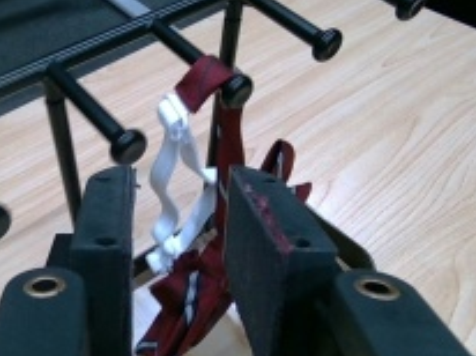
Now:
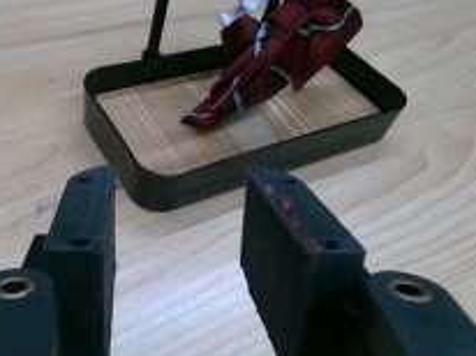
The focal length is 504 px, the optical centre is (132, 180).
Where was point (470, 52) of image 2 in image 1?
[440, 135]
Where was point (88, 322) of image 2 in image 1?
on the gripper
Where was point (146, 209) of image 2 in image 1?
out of view
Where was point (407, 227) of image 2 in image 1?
out of view
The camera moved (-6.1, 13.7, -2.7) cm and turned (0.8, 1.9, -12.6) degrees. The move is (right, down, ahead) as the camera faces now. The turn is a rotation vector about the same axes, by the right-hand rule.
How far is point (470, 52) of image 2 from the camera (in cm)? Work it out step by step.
Match in image 1: (440, 135)
Lens distortion: small
With the camera's turn undone = (440, 135) rotated by (-0.8, -1.9, 12.6) degrees = (419, 208)
Disparity in y = 208 - 52 = 156 px
Pixels from centre = 208 - 180 = 28 px
Depth = (focal length * move down - pixels from centre * move ahead) / disparity = (504 * 13.7 - 28 * (-2.7)) / 156 = (6904.8 - (-75.6)) / 156 = 6980.4 / 156 = 44.7 cm
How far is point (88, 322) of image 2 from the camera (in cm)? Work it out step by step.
Match in image 1: it moves with the camera, so can't triangulate
Depth ~ 7.7 cm
